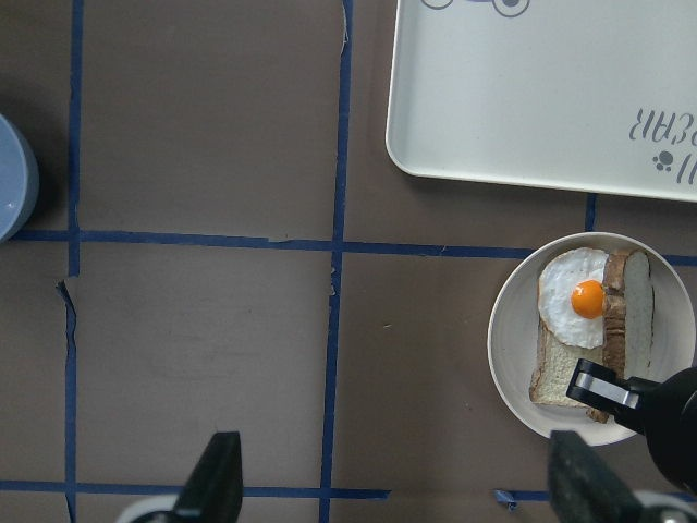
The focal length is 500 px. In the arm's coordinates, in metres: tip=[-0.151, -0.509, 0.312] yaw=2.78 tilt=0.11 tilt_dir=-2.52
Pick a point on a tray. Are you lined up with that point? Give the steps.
Tray: at (540, 93)
Where the gripper would land: (347, 318)
Gap right in the image ≈ 0.185 m
Gap up in the image ≈ 0.206 m
Image right, in the arm's axes = (cos(yaw), sin(yaw)) = (cos(2.78), sin(2.78)) = (-0.935, 0.354)
Image up, in the arm's axes = (-sin(yaw), cos(yaw)) = (-0.354, -0.935)
Move = gap right × image right + gap up × image up = 0.185 × (-0.935, 0.354) + 0.206 × (-0.354, -0.935) = (-0.246, -0.127) m
Goal = tip + move = (-0.151, -0.509) + (-0.246, -0.127) = (-0.397, -0.636) m
Distance to move = √((-0.246)² + (-0.127)²) = 0.277 m
Lined up (within 0.02 m)? 0.277 ≥ 0.02, so no
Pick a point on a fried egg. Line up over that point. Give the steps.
Fried egg: at (570, 291)
Where the gripper would land: (347, 318)
Gap right in the image ≈ 0.200 m
Gap up in the image ≈ 0.021 m
Image right, in the arm's axes = (cos(yaw), sin(yaw)) = (cos(2.78), sin(2.78)) = (-0.935, 0.354)
Image up, in the arm's axes = (-sin(yaw), cos(yaw)) = (-0.354, -0.935)
Move = gap right × image right + gap up × image up = 0.200 × (-0.935, 0.354) + 0.021 × (-0.354, -0.935) = (-0.194, 0.051) m
Goal = tip + move = (-0.151, -0.509) + (-0.194, 0.051) = (-0.345, -0.458) m
Distance to move = √((-0.194)² + 0.051²) = 0.201 m
Lined up before moving (within 0.02 m)? 0.201 ≥ 0.02, so no
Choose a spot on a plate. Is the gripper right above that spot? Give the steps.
Plate: at (514, 320)
Where the gripper would land: (347, 318)
Gap right in the image ≈ 0.158 m
Gap up in the image ≈ -0.008 m
Image right, in the arm's axes = (cos(yaw), sin(yaw)) = (cos(2.78), sin(2.78)) = (-0.935, 0.354)
Image up, in the arm's axes = (-sin(yaw), cos(yaw)) = (-0.354, -0.935)
Move = gap right × image right + gap up × image up = 0.158 × (-0.935, 0.354) + (-0.008) × (-0.354, -0.935) = (-0.145, 0.063) m
Goal = tip + move = (-0.151, -0.509) + (-0.145, 0.063) = (-0.296, -0.446) m
Distance to move = √((-0.145)² + 0.063²) = 0.158 m
Lined up (within 0.02 m)? 0.158 ≥ 0.02, so no
